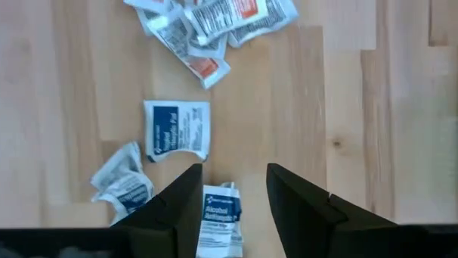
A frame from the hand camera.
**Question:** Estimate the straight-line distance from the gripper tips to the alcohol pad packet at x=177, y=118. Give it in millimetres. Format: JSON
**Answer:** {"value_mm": 92}

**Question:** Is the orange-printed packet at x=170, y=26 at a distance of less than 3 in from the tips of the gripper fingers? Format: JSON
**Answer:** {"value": false}

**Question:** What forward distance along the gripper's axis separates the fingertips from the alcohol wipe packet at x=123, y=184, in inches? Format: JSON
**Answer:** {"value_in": 2.5}

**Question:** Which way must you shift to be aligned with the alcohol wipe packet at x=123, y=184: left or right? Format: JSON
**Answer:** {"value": "left"}

